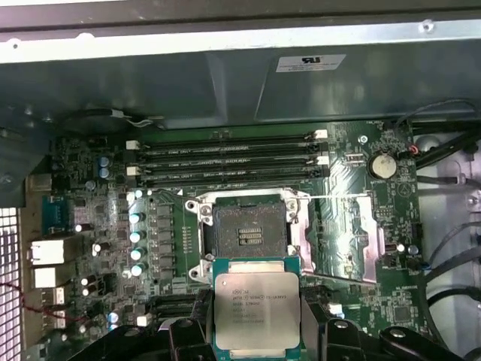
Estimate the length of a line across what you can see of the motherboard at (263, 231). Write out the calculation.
Real size ≈ 28.0 cm
Edge pixels: (63, 242), (419, 223)
Size in pixels = √((419 − 63)² + (242 − 223)²) = 357 px
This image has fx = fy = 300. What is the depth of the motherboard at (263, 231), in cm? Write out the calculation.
Depth = focal length × real size ÷ size in pixels = 300 × 28.0 ÷ 357 = 23.5 cm
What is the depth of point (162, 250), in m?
0.238
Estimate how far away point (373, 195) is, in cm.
24.8
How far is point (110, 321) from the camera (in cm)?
23.2
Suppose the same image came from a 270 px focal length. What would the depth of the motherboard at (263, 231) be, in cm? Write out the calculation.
Depth = focal length × real size ÷ size in pixels = 270 × 28.0 ÷ 357 = 21.2 cm
